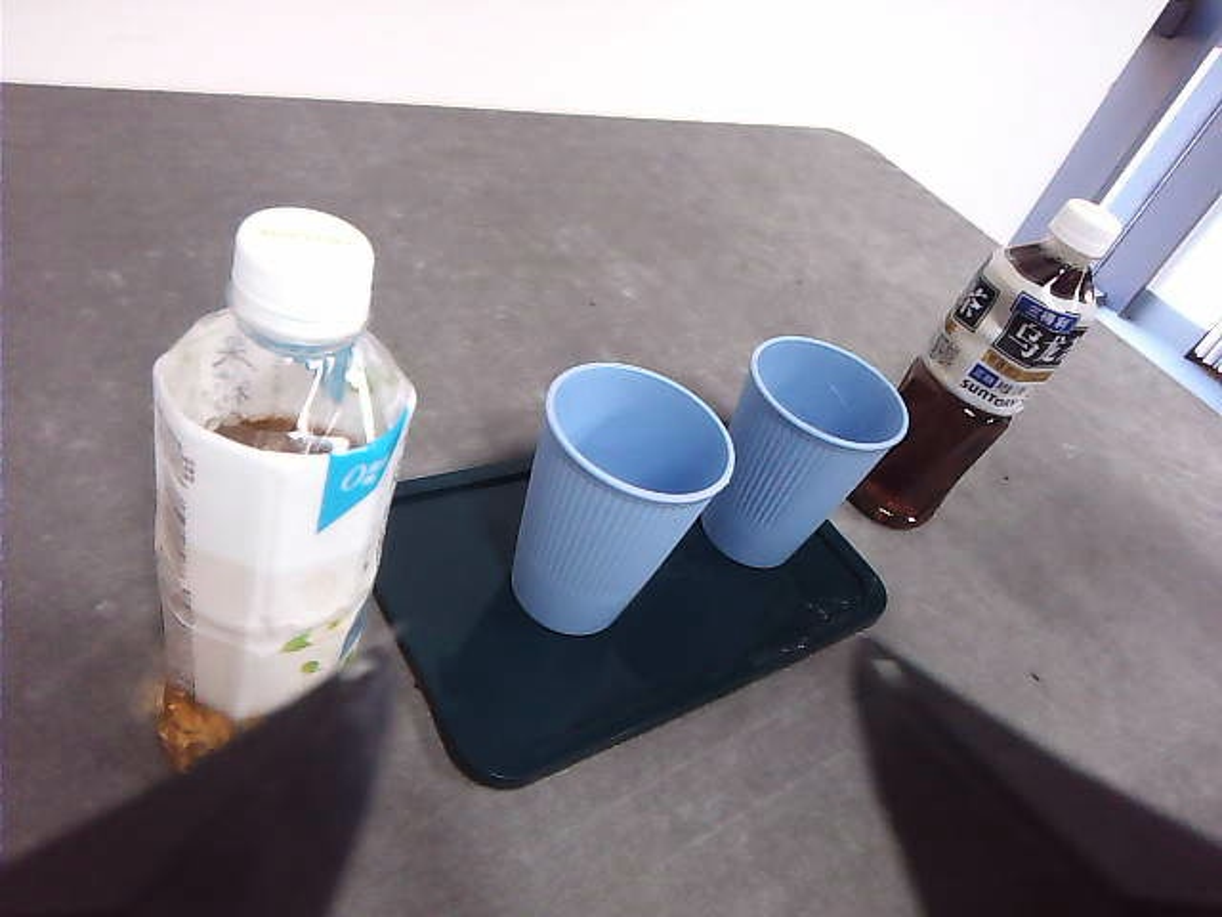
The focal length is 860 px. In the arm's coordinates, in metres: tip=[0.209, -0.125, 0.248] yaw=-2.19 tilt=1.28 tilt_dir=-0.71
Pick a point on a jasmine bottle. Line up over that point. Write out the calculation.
Jasmine bottle: at (270, 480)
Where the gripper would land: below the image
Offset right in the image ≈ -0.072 m
Offset up in the image ≈ 0.081 m
Image right, in the arm's axes = (cos(yaw), sin(yaw)) = (cos(-2.19), sin(-2.19)) = (-0.580, -0.814)
Image up, in the arm's axes = (-sin(yaw), cos(yaw)) = (0.814, -0.580)
Move = offset right × image right + offset up × image up = -0.072 × (-0.580, -0.814) + 0.081 × (0.814, -0.580) = (0.108, 0.012) m
Target = tip + move = (0.209, -0.125) + (0.108, 0.012) = (0.317, -0.113) m
Length of the move = √(0.108² + 0.012²) = 0.109 m
Lined up already (within 0.02 m)? 0.109 ≥ 0.02, so no
